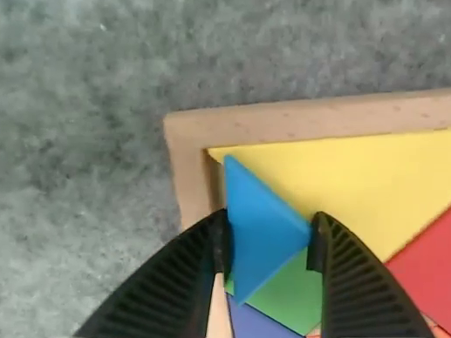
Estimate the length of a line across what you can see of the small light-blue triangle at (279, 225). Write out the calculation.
Actual size ≈ 2.3 cm
Opposite edges: (230, 229), (308, 223)
Size in pixels = √((308 − 230)² + (229 − 223)²) = 78 px
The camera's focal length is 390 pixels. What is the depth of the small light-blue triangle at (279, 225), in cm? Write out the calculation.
Distance = focal length × actual size ÷ size in pixels = 390 × 2.3 ÷ 78 = 11.5 cm
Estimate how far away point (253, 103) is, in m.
0.116
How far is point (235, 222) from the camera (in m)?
0.118
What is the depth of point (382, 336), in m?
0.080
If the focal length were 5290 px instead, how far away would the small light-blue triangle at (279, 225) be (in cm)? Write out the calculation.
Distance = focal length × actual size ÷ size in pixels = 5290 × 2.3 ÷ 78 = 156.0 cm
